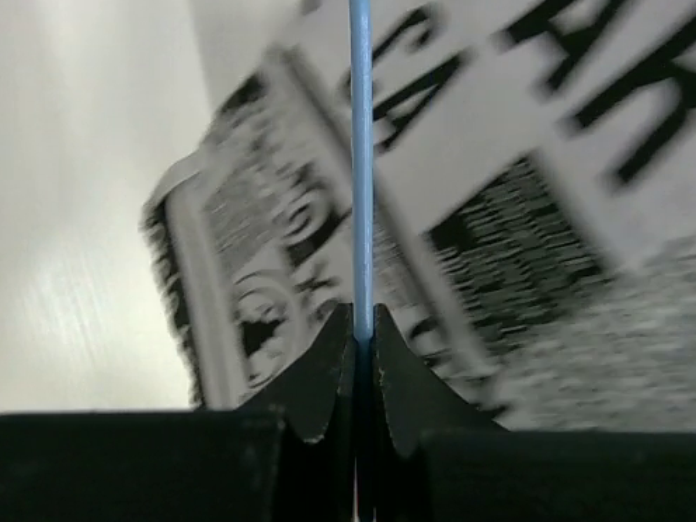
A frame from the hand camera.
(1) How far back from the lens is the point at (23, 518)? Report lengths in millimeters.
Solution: About 32mm.
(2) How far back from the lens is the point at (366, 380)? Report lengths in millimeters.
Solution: About 102mm.
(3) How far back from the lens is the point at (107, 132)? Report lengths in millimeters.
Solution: About 422mm.
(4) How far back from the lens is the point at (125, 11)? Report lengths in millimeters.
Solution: About 437mm.
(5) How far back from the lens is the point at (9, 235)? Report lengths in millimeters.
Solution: About 371mm.
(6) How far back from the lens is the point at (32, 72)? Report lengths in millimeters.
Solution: About 386mm.
